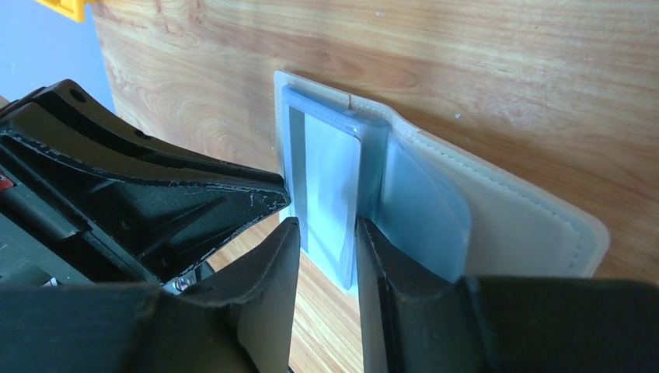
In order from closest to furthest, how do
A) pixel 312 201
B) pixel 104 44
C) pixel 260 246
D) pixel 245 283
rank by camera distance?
pixel 245 283 → pixel 260 246 → pixel 312 201 → pixel 104 44

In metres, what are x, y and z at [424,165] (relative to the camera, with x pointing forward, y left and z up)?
(0.125, -0.037, 0.007)

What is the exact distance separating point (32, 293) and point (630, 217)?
12.2 cm

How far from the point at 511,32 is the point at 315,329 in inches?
8.45

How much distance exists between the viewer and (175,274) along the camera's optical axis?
0.581 ft

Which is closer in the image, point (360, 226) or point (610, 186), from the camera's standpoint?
point (610, 186)

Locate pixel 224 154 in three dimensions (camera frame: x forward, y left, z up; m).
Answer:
(0.276, 0.084, 0.025)

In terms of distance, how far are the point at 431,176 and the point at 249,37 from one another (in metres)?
0.142

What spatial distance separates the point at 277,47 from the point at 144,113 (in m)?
0.339

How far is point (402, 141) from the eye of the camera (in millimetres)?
130

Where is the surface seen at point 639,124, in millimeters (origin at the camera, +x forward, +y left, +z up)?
(80, -76, 15)

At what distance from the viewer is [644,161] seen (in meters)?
0.081

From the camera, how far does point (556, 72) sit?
9.0cm

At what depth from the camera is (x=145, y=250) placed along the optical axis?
0.537 feet

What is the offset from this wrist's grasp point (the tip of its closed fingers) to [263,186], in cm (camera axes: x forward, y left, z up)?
(3.1, 2.8, 1.7)

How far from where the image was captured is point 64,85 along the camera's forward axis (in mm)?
152

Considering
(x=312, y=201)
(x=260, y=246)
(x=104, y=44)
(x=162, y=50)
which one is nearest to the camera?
(x=260, y=246)

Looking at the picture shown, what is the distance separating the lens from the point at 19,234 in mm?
130

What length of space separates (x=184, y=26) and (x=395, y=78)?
0.703 feet

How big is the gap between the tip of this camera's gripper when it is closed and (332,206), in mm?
16

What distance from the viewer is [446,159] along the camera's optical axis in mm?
120

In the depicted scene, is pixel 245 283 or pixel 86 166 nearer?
pixel 245 283

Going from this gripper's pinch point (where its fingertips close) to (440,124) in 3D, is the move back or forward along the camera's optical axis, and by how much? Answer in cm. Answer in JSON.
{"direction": "back", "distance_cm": 2.9}

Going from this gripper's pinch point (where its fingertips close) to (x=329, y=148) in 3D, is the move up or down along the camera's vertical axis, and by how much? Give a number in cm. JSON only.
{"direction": "up", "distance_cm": 3.4}

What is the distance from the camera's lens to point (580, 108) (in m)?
0.088

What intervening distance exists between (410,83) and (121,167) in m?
0.127
